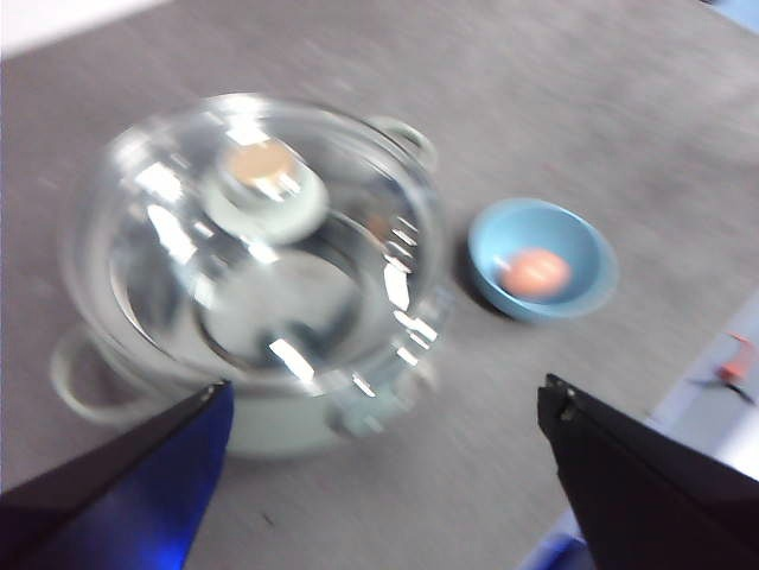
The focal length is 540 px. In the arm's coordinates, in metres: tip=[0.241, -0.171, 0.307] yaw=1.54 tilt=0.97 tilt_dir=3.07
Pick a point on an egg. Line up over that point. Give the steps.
Egg: pixel (534, 271)
Spot straight below the gripper: below the picture
Gap right in the picture ≈ 0.143 m
Gap up in the picture ≈ 0.226 m
Picture right, in the arm's axes = (cos(yaw), sin(yaw)) = (cos(1.54), sin(1.54)) = (0.031, 1.000)
Picture up, in the arm's axes = (-sin(yaw), cos(yaw)) = (-1.000, 0.031)
Move = gap right × picture right + gap up × picture up = 0.143 × (0.031, 1.000) + 0.226 × (-1.000, 0.031) = (-0.222, 0.150) m
Target = tip + move = (0.241, -0.171) + (-0.222, 0.150) = (0.019, -0.021) m
Distance to move = √((-0.222)² + 0.150²) = 0.268 m
Lined up before moving (within 0.02 m)? 0.268 ≥ 0.02, so no
